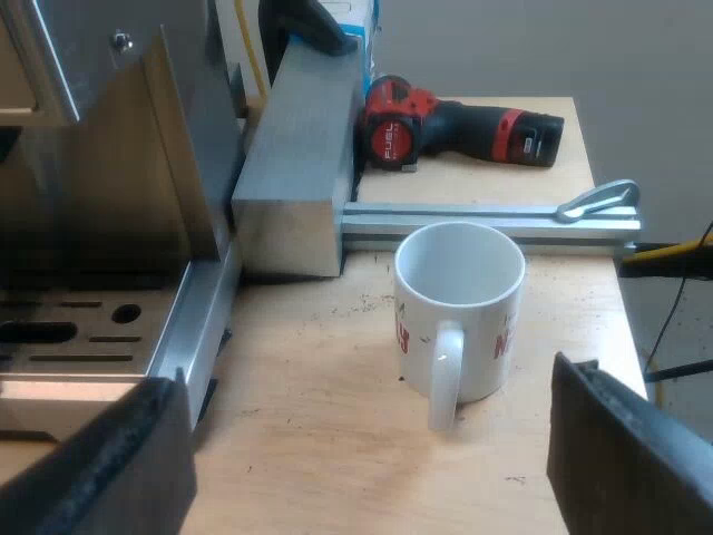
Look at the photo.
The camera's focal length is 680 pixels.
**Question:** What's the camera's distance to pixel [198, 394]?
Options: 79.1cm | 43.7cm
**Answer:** 43.7cm

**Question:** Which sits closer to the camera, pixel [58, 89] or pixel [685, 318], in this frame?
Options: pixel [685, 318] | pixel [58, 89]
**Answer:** pixel [58, 89]

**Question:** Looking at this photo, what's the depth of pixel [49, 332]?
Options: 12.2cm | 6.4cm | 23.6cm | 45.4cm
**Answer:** 45.4cm

